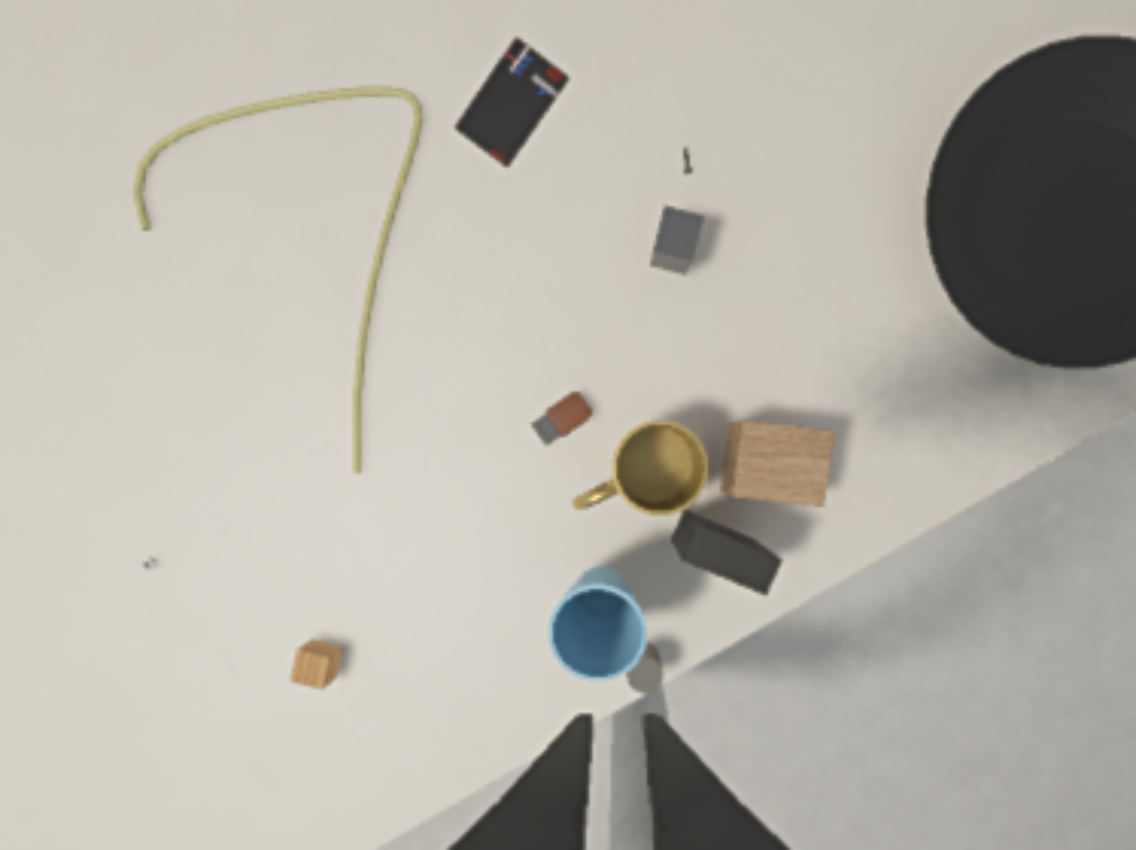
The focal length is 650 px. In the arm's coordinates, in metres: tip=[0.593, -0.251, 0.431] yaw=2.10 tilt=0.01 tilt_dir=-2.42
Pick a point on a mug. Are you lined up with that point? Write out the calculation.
Mug: pixel (654, 472)
Spot straight below the gripper: (618, 526)
Gap right in the picture ≈ 0.030 m
Gap up in the picture ≈ 0.045 m
Picture right, in the arm's axes = (cos(yaw), sin(yaw)) = (cos(2.10), sin(2.10)) = (-0.505, 0.863)
Picture up, in the arm's axes = (-sin(yaw), cos(yaw)) = (-0.863, -0.505)
Move = gap right * picture right + gap up * picture up = 0.030 * (-0.505, 0.863) + 0.045 * (-0.863, -0.505) = (-0.054, 0.003) m
New position = tip + move = (0.593, -0.251) + (-0.054, 0.003) = (0.539, -0.248) m
Distance to move = sqrt((-0.054)^2 + 0.003^2) = 0.054 m
Lined up (within 0.02 m)? 0.054 >= 0.02, so no
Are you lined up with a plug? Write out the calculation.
Plug: pixel (563, 417)
Spot straight below the gripper: (618, 526)
Gap right in the picture ≈ -0.044 m
Gap up in the picture ≈ 0.089 m
Picture right, in the arm's axes = (cos(yaw), sin(yaw)) = (cos(2.10), sin(2.10)) = (-0.505, 0.863)
Picture up, in the arm's axes = (-sin(yaw), cos(yaw)) = (-0.863, -0.505)
Move = gap right * picture right + gap up * picture up = -0.044 * (-0.505, 0.863) + 0.089 * (-0.863, -0.505) = (-0.055, -0.083) m
New position = tip + move = (0.593, -0.251) + (-0.055, -0.083) = (0.538, -0.334) m
Distance to move = sqrt((-0.055)^2 + (-0.083)^2) = 0.100 m
Lined up (within 0.02 m)? 0.100 >= 0.02, so no
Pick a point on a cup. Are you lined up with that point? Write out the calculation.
Cup: pixel (596, 626)
Spot straight below the gripper: (618, 526)
Gap right in the picture ≈ -0.018 m
Gap up in the picture ≈ -0.078 m
Picture right, in the arm's axes = (cos(yaw), sin(yaw)) = (cos(2.10), sin(2.10)) = (-0.505, 0.863)
Picture up, in the arm's axes = (-sin(yaw), cos(yaw)) = (-0.863, -0.505)
Move = gap right * picture right + gap up * picture up = -0.018 * (-0.505, 0.863) + (-0.078) * (-0.863, -0.505) = (0.076, 0.024) m
New position = tip + move = (0.593, -0.251) + (0.076, 0.024) = (0.669, -0.227) m
Distance to move = sqrt(0.076^2 + 0.024^2) = 0.080 m
Lined up (within 0.02 m)? 0.080 >= 0.02, so no
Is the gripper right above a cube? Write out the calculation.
Cube: pixel (317, 663)
Spot straight below the gripper: (618, 526)
Gap right in the picture ≈ -0.245 m
Gap up in the picture ≈ -0.108 m
Picture right, in the arm's axes = (cos(yaw), sin(yaw)) = (cos(2.10), sin(2.10)) = (-0.505, 0.863)
Picture up, in the arm's axes = (-sin(yaw), cos(yaw)) = (-0.863, -0.505)
Move = gap right * picture right + gap up * picture up = -0.245 * (-0.505, 0.863) + (-0.108) * (-0.863, -0.505) = (0.217, -0.157) m
New position = tip + move = (0.593, -0.251) + (0.217, -0.157) = (0.810, -0.408) m
Distance to move = sqrt(0.217^2 + (-0.157)^2) = 0.268 m
Lined up (within 0.02 m)? 0.268 >= 0.02, so no
